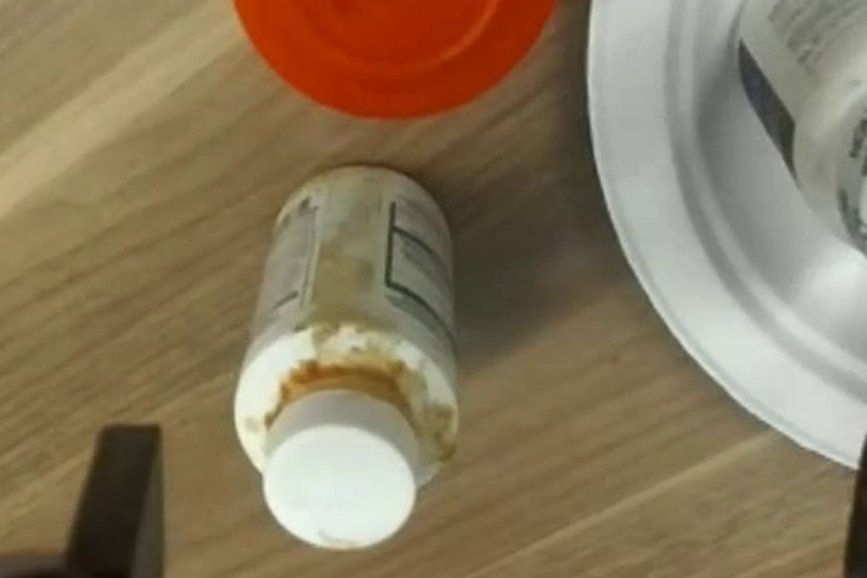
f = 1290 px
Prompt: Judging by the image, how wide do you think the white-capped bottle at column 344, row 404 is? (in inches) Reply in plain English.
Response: It measures about 1.5 in.

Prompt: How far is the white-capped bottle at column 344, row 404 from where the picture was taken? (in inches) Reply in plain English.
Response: That's 8.7 in.

